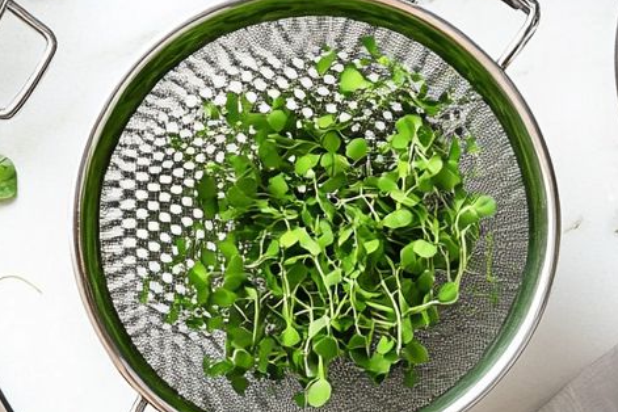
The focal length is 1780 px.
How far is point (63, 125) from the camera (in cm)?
77.7
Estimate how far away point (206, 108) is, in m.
0.743
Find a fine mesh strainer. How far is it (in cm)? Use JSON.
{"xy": [164, 201], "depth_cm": 74.9}
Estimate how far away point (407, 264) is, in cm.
70.0
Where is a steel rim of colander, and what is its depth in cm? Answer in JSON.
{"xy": [441, 402], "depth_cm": 72.5}
